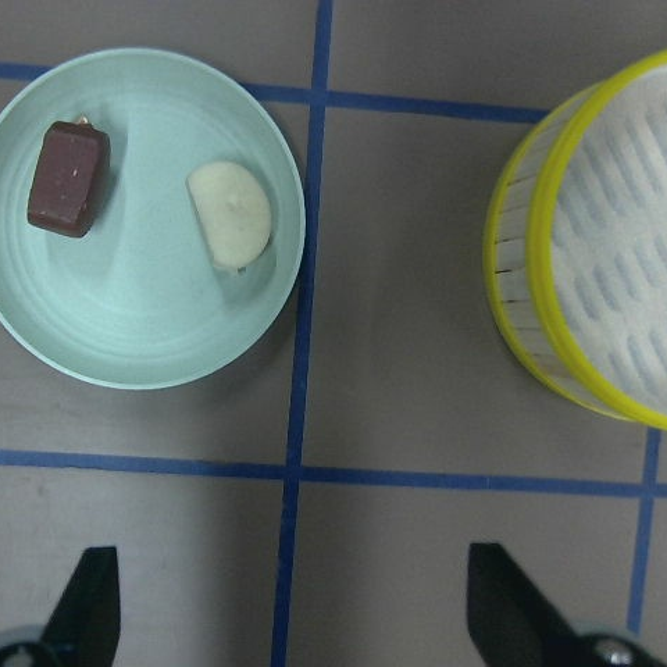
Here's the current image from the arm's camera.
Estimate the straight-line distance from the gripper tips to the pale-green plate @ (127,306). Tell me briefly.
Close to 0.269 m.
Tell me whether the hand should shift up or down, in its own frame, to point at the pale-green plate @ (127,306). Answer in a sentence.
Move up.
